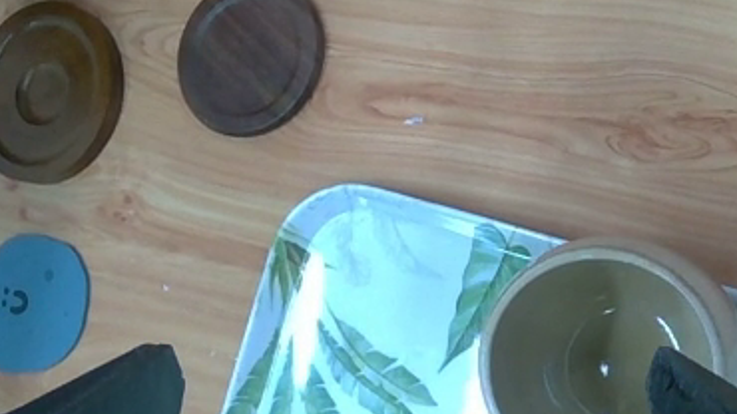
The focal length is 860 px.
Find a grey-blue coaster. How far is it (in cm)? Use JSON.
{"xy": [32, 297], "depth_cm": 50.8}
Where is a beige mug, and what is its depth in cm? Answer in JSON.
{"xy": [612, 301], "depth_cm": 32.7}
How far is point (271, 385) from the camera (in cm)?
44.5
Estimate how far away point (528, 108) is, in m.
0.415
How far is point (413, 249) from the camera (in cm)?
42.5
